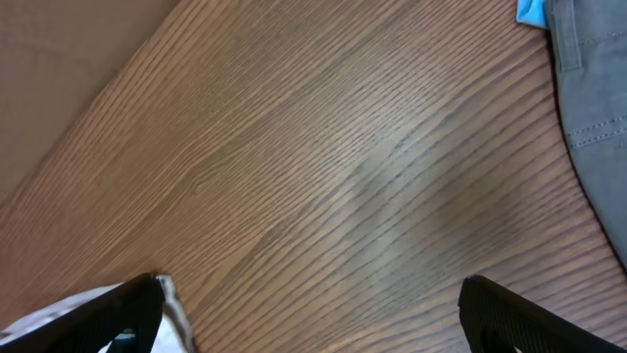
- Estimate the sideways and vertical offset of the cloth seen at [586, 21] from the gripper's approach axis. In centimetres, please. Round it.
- Right: 18cm and up: 8cm
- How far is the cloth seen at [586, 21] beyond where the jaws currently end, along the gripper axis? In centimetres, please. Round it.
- ~16cm
